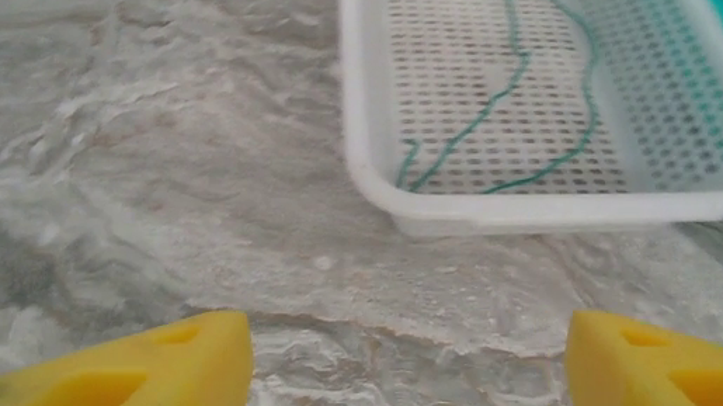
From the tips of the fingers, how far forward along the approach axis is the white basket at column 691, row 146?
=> 10.7 inches.
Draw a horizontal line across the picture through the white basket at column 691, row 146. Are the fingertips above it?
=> No.
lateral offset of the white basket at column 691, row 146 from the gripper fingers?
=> Right by 7.8 inches.
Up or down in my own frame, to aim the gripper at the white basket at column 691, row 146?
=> Down.
